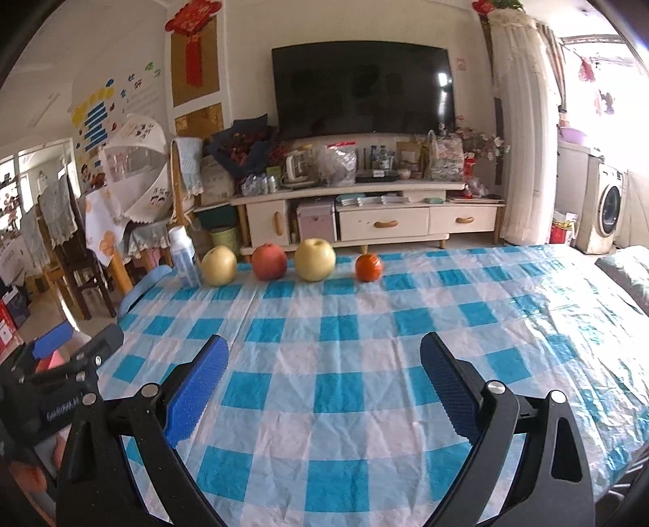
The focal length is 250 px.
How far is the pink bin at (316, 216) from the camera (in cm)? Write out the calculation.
Real size ≈ 21.8 cm
Opposite edges: (298, 222), (335, 219)
Size in pixels = √((335 - 298)² + (222 - 219)²) = 37 px
Distance = focal length · real size / size in pixels = 250 · 21.8 / 37 = 147.3 cm
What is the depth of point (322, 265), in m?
0.465
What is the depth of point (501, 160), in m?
1.358
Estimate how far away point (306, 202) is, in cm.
150.5
